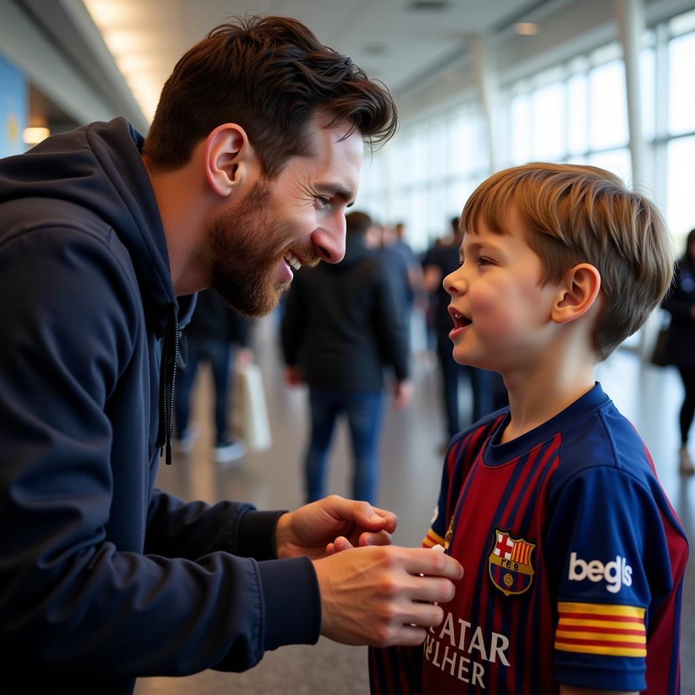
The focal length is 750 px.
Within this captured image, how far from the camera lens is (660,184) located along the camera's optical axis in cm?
1049

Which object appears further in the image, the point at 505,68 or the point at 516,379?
the point at 505,68

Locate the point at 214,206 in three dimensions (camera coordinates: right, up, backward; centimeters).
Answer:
(-24, 26, -137)

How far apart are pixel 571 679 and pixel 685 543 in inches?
10.9

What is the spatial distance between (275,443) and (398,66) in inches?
435

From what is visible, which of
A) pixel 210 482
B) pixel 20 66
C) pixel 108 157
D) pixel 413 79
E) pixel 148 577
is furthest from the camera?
pixel 413 79

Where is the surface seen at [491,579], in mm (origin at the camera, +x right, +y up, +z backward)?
(226, -367, -1182)

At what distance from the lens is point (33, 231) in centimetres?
99

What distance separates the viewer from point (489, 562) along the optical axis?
119cm

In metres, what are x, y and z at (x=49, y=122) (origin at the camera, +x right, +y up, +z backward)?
(-5.16, 3.90, -12.98)

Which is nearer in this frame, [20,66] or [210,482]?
[210,482]

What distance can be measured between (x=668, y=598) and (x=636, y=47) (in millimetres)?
9774

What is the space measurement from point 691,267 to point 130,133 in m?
5.08

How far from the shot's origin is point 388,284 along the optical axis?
4.23 m

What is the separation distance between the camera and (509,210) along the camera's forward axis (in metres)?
1.28

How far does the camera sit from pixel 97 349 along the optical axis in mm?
987

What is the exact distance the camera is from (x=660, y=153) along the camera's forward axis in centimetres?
1048

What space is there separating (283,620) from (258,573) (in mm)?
73

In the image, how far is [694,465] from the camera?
518cm

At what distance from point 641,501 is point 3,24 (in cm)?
736

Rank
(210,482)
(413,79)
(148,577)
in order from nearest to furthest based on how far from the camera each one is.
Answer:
1. (148,577)
2. (210,482)
3. (413,79)

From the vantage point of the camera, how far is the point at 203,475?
5242 mm
